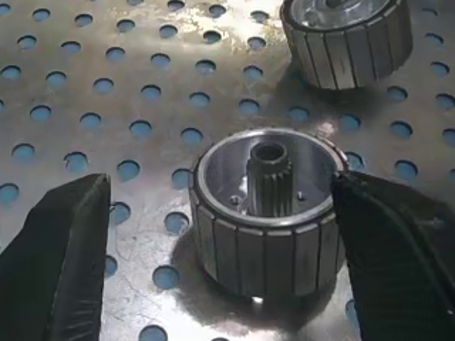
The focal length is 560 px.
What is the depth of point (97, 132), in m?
0.160
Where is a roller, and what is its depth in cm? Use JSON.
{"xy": [268, 225], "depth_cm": 11.2}
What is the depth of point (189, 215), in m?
0.142
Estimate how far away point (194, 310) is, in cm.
12.5
